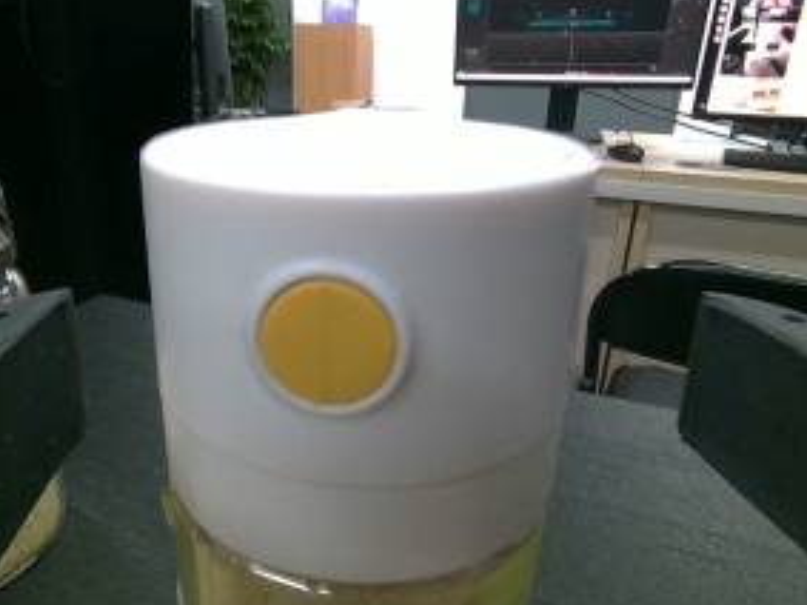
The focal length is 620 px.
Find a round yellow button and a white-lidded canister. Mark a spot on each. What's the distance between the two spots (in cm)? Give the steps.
Round yellow button: at (326, 335), depth ≈ 6.2 cm
White-lidded canister: at (369, 235), depth ≈ 5.8 cm
Offset in the image plane ≈ 1.1 cm
Depth offset = 6.2 - 5.8 = 0.4 cm
Distance = √(offset in the image plane² + depth offset²) = √(1.1² + 0.4²) = 1.2 cm
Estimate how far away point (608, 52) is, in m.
1.556
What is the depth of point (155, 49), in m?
1.306
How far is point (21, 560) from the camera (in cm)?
17.4
